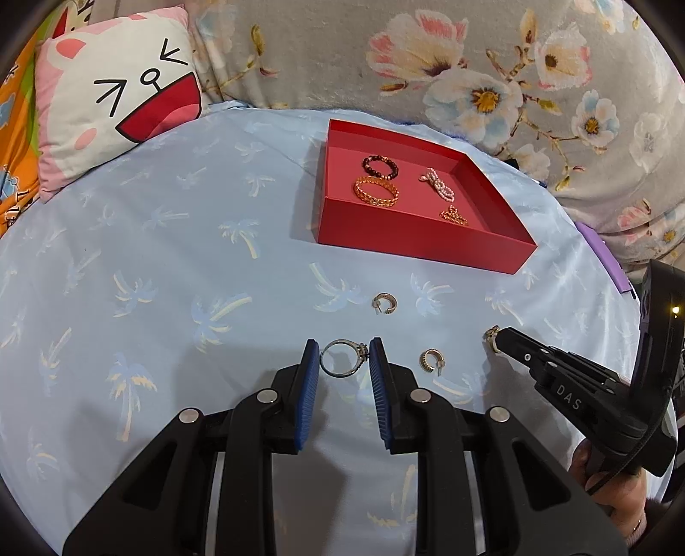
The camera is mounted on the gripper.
(1) Point (481, 193) and point (507, 257): which is further from the camera?
Solution: point (481, 193)
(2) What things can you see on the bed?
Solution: Red box, bracelets, earrings, ring, pillow, grippers
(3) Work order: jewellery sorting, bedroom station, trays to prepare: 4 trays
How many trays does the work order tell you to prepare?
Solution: 4 trays
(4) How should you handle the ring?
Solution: Hold it with a light, steady grip so the thin band doesn't bend or slip out.
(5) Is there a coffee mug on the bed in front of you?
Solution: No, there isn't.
